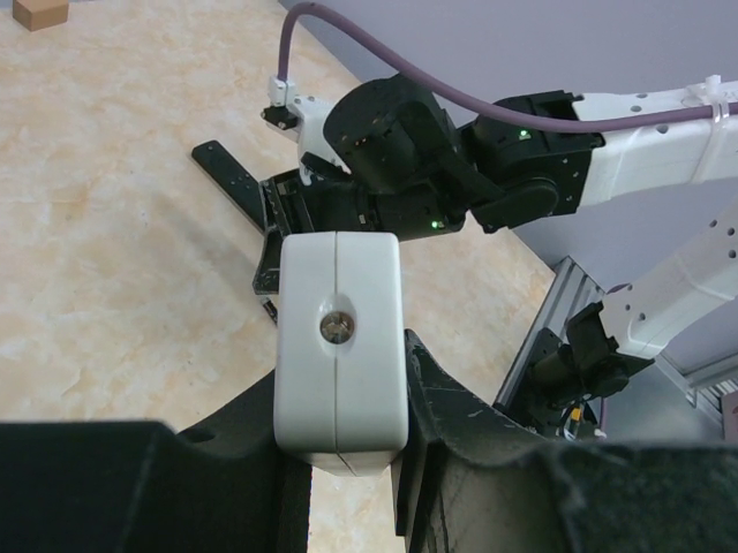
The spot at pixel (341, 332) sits 3.3 inches from the camera.
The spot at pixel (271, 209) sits 16.3 inches from the camera.
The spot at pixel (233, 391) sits 17.2 inches from the camera.
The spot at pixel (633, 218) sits 31.4 inches from the camera.
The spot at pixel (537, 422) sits 23.8 inches from the camera.
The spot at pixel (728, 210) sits 16.9 inches from the camera.
